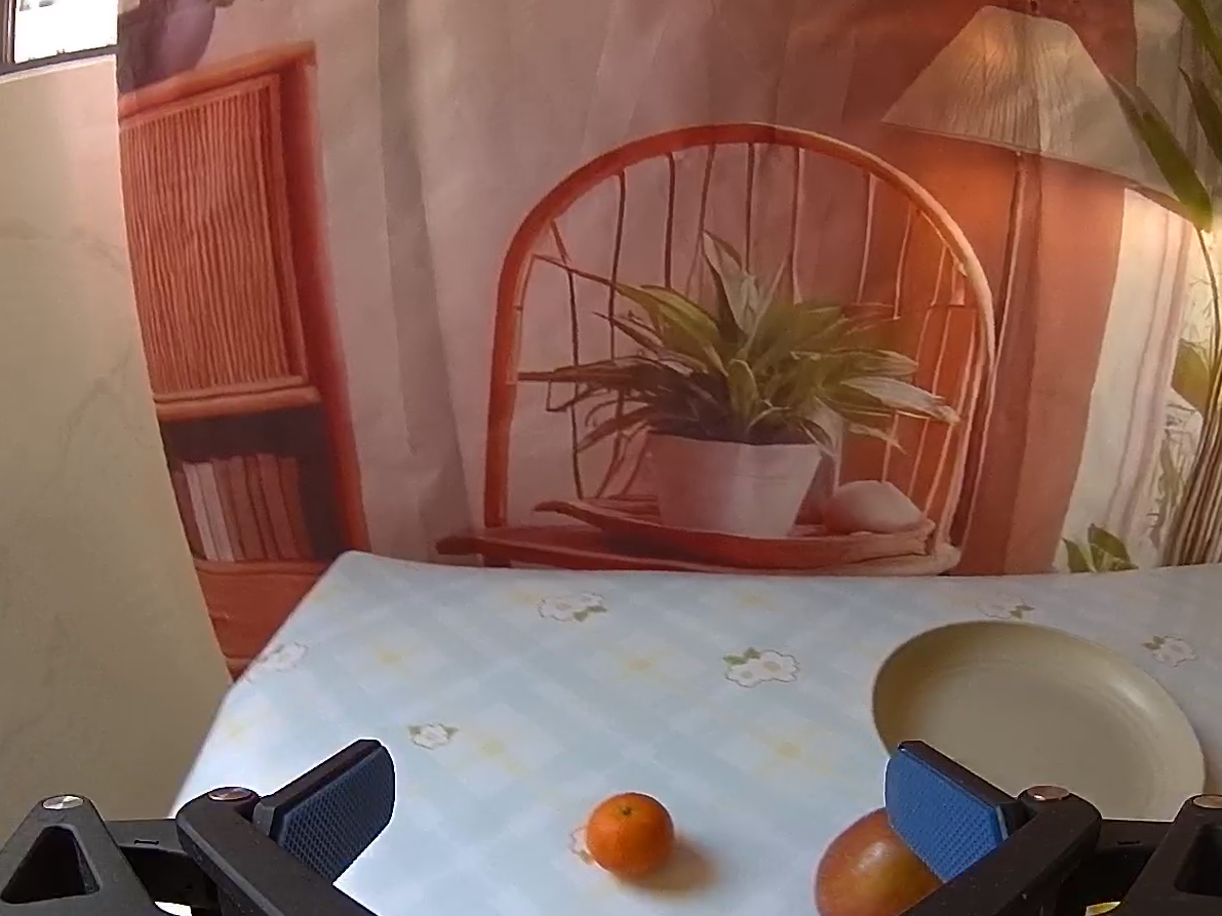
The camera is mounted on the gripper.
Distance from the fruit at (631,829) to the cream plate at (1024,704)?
25.2 centimeters

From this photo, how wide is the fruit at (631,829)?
3.8 centimeters

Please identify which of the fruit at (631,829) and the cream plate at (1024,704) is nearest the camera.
The fruit

